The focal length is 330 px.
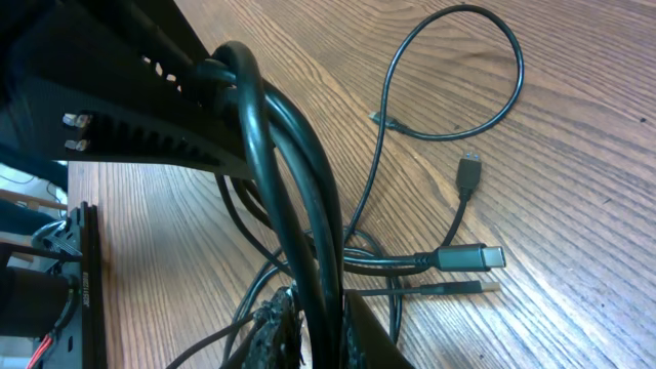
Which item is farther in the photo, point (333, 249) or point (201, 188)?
point (201, 188)

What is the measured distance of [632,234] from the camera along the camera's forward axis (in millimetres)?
201

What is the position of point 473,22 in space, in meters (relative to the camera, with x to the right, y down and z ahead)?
(0.148, -0.161, 0.330)

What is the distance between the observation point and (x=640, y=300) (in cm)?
18.7

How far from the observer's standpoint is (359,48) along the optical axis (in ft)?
1.260

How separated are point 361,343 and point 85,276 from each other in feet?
1.396

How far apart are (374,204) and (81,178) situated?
0.497 m

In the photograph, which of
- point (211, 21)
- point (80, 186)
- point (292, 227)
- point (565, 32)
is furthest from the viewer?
point (211, 21)

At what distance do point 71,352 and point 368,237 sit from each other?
317 mm

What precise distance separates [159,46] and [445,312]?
22.4 centimetres

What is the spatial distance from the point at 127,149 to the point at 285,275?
20.0 cm

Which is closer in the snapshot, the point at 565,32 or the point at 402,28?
the point at 565,32

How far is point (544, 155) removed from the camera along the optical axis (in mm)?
244

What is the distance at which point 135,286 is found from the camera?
1.198ft

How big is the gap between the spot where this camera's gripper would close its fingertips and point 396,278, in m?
0.163

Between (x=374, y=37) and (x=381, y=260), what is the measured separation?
10.44 inches

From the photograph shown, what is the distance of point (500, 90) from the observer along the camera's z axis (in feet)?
0.926

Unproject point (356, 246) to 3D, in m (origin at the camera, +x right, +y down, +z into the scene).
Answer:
(0.026, 0.053, 0.275)

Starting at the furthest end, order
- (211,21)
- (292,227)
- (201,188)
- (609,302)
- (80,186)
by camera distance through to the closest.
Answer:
(211,21) → (80,186) → (201,188) → (609,302) → (292,227)

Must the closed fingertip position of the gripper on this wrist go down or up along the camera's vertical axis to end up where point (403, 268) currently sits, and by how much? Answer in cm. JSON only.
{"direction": "down", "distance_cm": 2.7}

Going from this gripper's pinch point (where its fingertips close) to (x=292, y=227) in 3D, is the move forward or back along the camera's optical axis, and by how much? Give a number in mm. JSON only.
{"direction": "back", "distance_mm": 20}

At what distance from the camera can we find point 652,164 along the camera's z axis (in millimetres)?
213

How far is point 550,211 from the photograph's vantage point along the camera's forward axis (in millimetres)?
225

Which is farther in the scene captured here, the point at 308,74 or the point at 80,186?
the point at 80,186

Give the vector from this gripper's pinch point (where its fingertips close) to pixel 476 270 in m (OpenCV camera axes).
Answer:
(0.061, 0.001, 0.040)

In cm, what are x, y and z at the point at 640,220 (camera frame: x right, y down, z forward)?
(19.3, 2.3, 20.2)

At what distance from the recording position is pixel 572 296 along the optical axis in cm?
20.0
